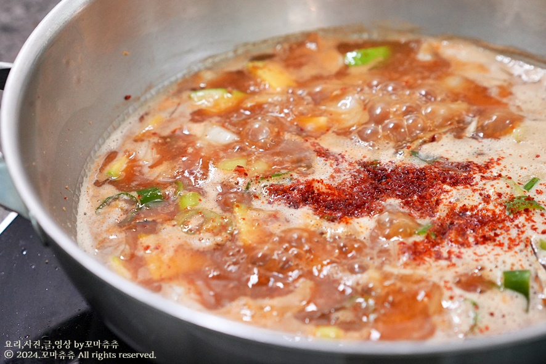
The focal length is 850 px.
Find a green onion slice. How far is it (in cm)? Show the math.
Position in the image: (366, 55)
Endpoints: (345, 60), (390, 50)
Apparent size = sqrt((390 - 345)^2 + (60 - 50)^2) = 46 px
True size: about 2.2 cm
Depth = focal length * true size / apparent size = 850 * 2.2 / 46 = 40.7 cm
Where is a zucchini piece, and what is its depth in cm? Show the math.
Position in the image: (271, 74)
Endpoints: (247, 64), (295, 85)
Apparent size = sqrt((295 - 247)^2 + (85 - 64)^2) = 52 px
True size: about 2.4 cm
Depth = focal length * true size / apparent size = 850 * 2.4 / 52 = 39.2 cm
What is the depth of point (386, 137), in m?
0.36
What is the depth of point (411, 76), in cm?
39.1
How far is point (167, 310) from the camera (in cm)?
25.3
